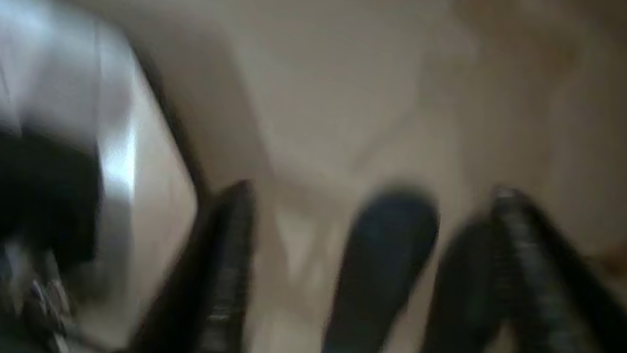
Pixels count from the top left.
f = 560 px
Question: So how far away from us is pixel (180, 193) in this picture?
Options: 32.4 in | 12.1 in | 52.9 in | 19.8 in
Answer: 19.8 in

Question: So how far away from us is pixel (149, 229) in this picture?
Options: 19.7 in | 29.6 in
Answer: 19.7 in

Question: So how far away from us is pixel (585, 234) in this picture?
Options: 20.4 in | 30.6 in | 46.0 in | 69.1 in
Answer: 30.6 in

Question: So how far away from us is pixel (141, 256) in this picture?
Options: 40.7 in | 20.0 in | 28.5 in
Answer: 20.0 in

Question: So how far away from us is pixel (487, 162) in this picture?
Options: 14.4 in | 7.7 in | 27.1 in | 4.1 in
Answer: 27.1 in

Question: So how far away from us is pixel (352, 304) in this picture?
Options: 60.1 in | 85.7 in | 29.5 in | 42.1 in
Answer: 29.5 in

